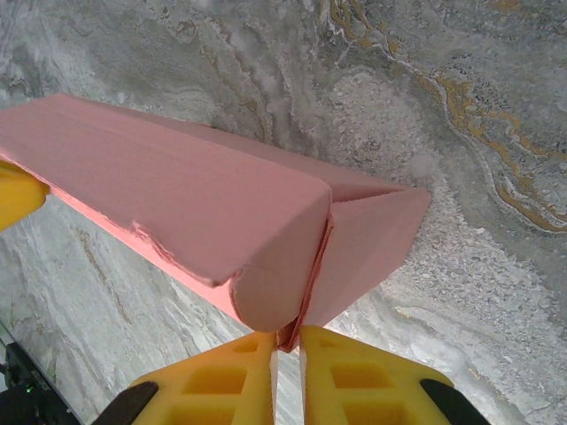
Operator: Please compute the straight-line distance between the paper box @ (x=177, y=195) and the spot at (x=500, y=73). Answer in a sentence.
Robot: It's about 14.5 centimetres.
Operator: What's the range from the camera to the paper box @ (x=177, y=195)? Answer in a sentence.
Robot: It's about 8.5 centimetres away.
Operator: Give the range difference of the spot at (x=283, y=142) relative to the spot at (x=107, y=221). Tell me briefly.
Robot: Roughly 12.9 centimetres farther from the camera.
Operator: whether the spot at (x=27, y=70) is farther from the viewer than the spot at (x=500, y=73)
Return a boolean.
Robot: true
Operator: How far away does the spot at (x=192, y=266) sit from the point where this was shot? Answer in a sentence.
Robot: It's 6.4 centimetres away.
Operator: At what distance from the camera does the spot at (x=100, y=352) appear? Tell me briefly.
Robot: Roughly 35.8 centimetres from the viewpoint.
